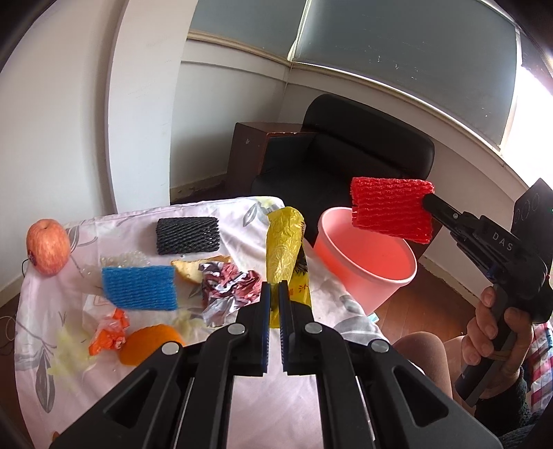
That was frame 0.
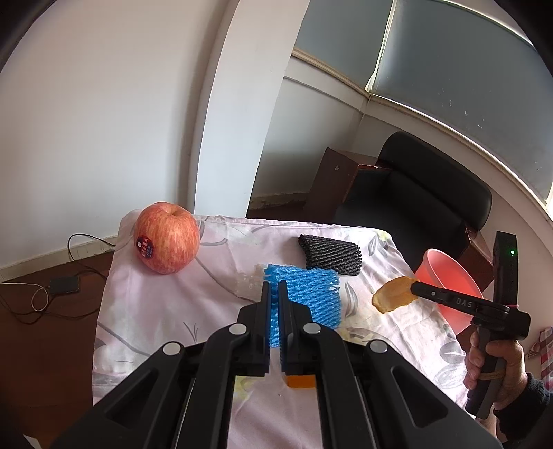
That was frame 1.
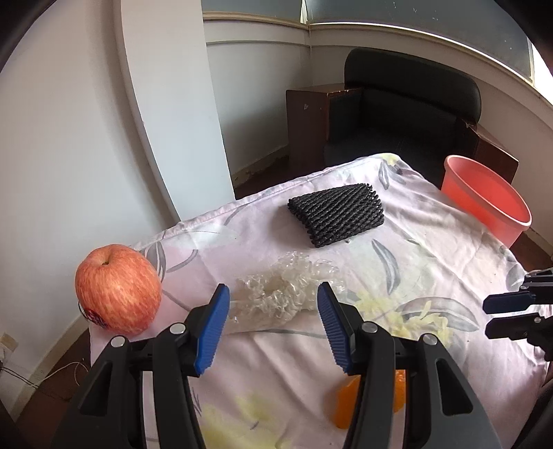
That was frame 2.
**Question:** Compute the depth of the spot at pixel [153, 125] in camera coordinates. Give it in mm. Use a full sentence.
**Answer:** Relative to the camera, the spot at pixel [153, 125] sits at a depth of 507 mm.

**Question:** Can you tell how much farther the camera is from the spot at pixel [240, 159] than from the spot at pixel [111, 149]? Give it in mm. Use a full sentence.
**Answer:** Relative to the camera, the spot at pixel [240, 159] is deeper than the spot at pixel [111, 149] by 666 mm.

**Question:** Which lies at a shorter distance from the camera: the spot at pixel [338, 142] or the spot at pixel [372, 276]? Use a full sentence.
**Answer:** Comparing the spot at pixel [338, 142] with the spot at pixel [372, 276], the nearer to the camera is the spot at pixel [372, 276].

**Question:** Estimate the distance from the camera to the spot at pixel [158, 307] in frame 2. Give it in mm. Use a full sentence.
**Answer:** The spot at pixel [158, 307] in frame 2 is at a depth of 175 mm.

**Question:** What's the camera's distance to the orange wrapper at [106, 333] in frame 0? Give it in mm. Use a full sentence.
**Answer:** The camera is separated from the orange wrapper at [106, 333] in frame 0 by 141 mm.

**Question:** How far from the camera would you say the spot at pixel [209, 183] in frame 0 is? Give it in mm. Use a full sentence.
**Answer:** The spot at pixel [209, 183] in frame 0 lies at roughly 1377 mm from the camera.

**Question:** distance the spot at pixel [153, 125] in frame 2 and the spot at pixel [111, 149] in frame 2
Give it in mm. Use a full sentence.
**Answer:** The real-world distance between the spot at pixel [153, 125] in frame 2 and the spot at pixel [111, 149] in frame 2 is approximately 180 mm.

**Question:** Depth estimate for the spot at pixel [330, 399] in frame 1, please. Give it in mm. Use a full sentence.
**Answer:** The image puts the spot at pixel [330, 399] in frame 1 at a depth of 44 mm.

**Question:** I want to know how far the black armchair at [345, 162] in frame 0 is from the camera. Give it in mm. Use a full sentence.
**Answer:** From the lens, the black armchair at [345, 162] in frame 0 is about 1078 mm away.

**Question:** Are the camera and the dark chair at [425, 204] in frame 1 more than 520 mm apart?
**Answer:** Yes

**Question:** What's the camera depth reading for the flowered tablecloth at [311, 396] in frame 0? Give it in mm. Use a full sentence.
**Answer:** The distance from the camera to the flowered tablecloth at [311, 396] in frame 0 is 180 mm.

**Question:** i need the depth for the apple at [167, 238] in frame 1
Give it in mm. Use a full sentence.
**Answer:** As far as I can tell, the apple at [167, 238] in frame 1 is 200 mm from the camera.

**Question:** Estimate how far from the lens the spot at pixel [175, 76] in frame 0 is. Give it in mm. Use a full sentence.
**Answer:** Seen from the camera, the spot at pixel [175, 76] in frame 0 lies at a depth of 571 mm.

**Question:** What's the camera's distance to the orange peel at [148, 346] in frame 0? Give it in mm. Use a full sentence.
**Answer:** The distance between the camera and the orange peel at [148, 346] in frame 0 comes out to 167 mm.

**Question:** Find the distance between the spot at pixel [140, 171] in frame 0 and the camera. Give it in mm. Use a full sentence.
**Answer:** The distance from the camera to the spot at pixel [140, 171] in frame 0 is 712 mm.

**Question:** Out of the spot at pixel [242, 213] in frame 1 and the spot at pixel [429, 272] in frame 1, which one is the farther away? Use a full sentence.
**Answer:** Seen from the camera, of the spot at pixel [242, 213] in frame 1 and the spot at pixel [429, 272] in frame 1 the further one is the spot at pixel [242, 213] in frame 1.

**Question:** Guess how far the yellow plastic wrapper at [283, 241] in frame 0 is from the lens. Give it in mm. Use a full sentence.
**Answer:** Seen from the camera, the yellow plastic wrapper at [283, 241] in frame 0 lies at a depth of 149 mm.

